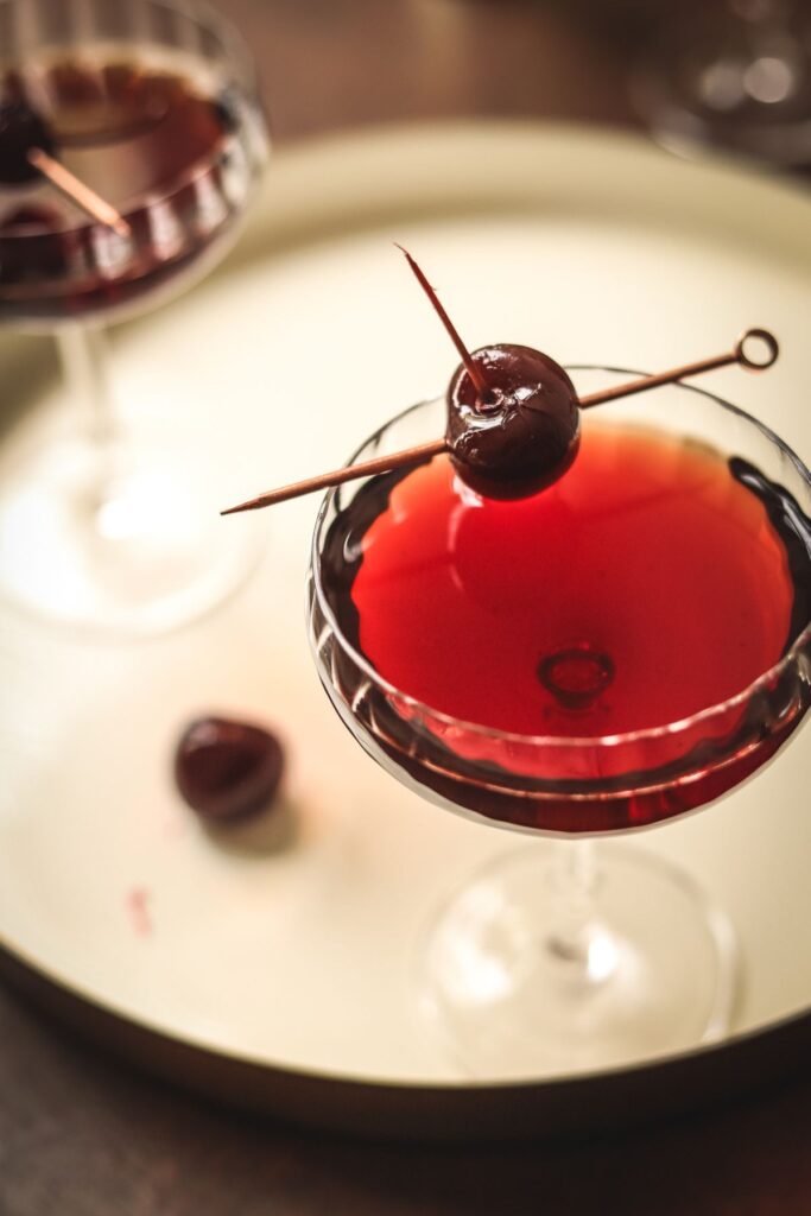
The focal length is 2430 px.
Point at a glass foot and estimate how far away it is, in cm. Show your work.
Location: (577, 964)
Endpoints: (419, 979), (736, 952)
Span in pixels = sqrt((736 - 419)^2 + (979 - 952)^2) = 318 px
True span ≈ 6.6 cm
Depth = focal length * true span / span in pixels = 2430 * 6.6 / 318 = 50.4 cm
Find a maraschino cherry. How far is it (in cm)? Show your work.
Location: (507, 415)
Endpoints: (403, 249), (542, 488)
Span in pixels = sqrt((542 - 403)^2 + (488 - 249)^2) = 276 px
True span ≈ 4.7 cm
Depth = focal length * true span / span in pixels = 2430 * 4.7 / 276 = 41.4 cm
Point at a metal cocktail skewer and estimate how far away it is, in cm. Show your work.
Location: (585, 403)
Endpoints: (225, 514), (774, 344)
Span in pixels = sqrt((774 - 225)^2 + (514 - 344)^2) = 575 px
True span ≈ 9.8 cm
Depth = focal length * true span / span in pixels = 2430 * 9.8 / 575 = 41.4 cm
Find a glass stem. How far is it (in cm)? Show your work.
Location: (93, 398)
Endpoints: (78, 322), (102, 505)
Span in pixels = sqrt((102 - 78)^2 + (505 - 322)^2) = 185 px
True span ≈ 4.5 cm
Depth = focal length * true span / span in pixels = 2430 * 4.5 / 185 = 59.1 cm
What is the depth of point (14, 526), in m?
0.607
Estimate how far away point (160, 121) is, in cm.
57.2
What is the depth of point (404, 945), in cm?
50.2
